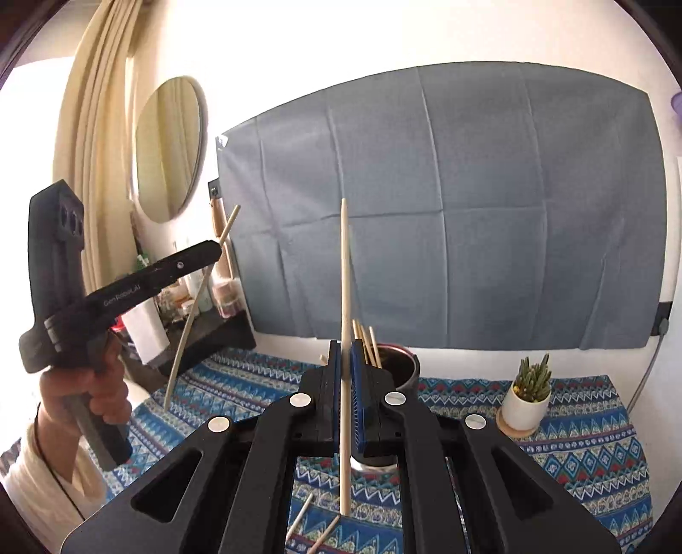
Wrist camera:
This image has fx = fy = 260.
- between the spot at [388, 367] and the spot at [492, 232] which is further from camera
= spot at [492, 232]
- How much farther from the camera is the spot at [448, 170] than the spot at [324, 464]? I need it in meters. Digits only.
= 0.102
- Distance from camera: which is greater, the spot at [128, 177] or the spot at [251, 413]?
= spot at [128, 177]
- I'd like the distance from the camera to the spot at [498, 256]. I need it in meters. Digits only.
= 0.436
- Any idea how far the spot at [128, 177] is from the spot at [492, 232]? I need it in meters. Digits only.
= 1.450
